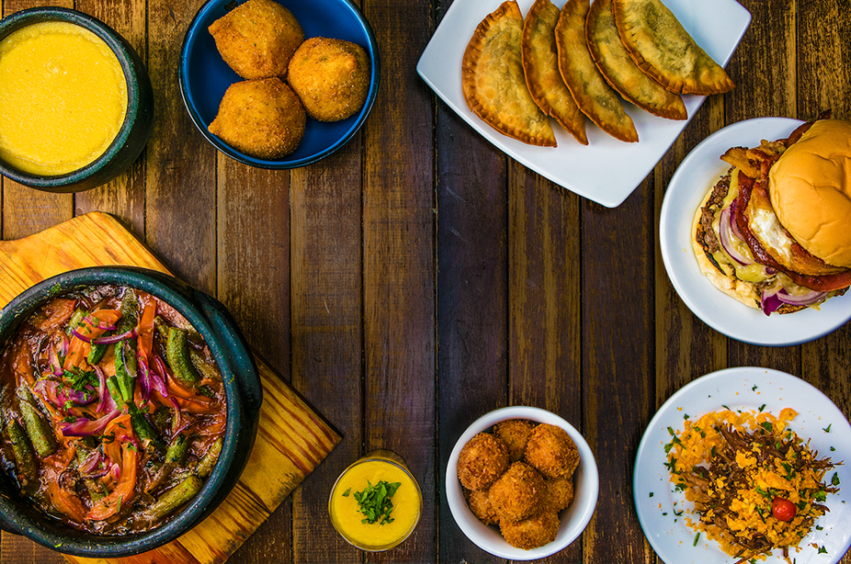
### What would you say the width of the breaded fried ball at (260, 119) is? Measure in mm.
67 millimeters

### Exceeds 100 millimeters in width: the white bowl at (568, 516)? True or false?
True

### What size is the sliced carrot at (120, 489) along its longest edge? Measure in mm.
58 millimeters

